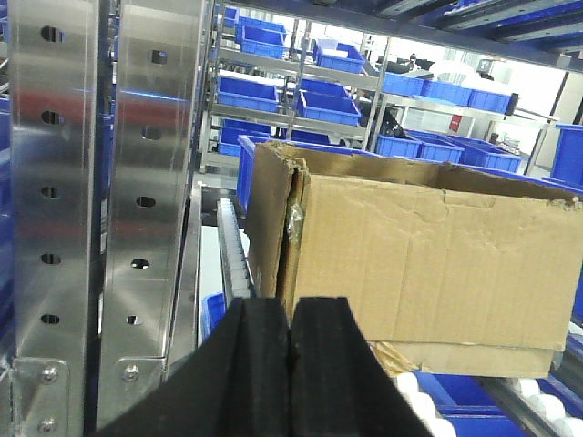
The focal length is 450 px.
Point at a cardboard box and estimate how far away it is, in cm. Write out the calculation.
Position in the image: (410, 264)
Edge pixels: (251, 246), (576, 288)
Size in the image = sqrt((576 - 251)^2 + (288 - 246)^2) = 328 px
Actual size: about 33.8 cm
Depth = focal length * actual size / size in the image = 450 * 33.8 / 328 = 46.4 cm
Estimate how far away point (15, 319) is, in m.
0.317
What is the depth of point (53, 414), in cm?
34.7
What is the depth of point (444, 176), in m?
0.697
